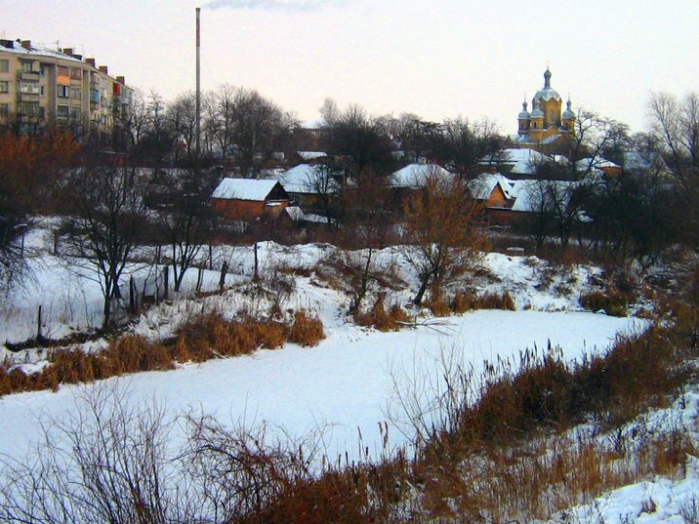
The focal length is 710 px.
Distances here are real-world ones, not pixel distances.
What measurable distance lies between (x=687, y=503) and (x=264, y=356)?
38.0 feet

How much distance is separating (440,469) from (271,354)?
9654 mm

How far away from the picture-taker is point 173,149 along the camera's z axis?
3628cm

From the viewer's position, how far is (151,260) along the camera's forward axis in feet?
61.8

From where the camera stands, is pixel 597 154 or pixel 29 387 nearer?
pixel 29 387

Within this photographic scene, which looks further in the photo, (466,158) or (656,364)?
(466,158)

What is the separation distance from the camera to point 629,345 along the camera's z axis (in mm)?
13786

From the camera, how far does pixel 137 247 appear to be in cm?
1801

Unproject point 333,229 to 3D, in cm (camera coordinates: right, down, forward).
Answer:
(-70, -139, 3035)

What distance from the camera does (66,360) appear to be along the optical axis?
14.1 metres

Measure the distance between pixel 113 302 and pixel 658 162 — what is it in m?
29.2

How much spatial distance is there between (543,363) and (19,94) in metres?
45.4

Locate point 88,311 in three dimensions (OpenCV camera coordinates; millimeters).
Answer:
(-6356, 1212, 16988)

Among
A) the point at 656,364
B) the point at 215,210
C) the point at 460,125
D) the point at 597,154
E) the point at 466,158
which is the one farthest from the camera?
the point at 460,125

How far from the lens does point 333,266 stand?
76.2 ft

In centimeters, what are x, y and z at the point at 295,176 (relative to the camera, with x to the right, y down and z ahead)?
(-310, -489, 4014)

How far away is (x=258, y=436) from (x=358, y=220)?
17.8 meters

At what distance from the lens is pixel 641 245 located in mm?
29393

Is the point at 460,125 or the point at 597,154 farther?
the point at 460,125

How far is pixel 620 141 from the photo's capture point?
134ft

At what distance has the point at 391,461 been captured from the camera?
841 centimetres

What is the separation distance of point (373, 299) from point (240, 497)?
16.6 m

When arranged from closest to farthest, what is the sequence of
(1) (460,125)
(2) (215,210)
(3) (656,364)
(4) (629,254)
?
(3) (656,364), (2) (215,210), (4) (629,254), (1) (460,125)
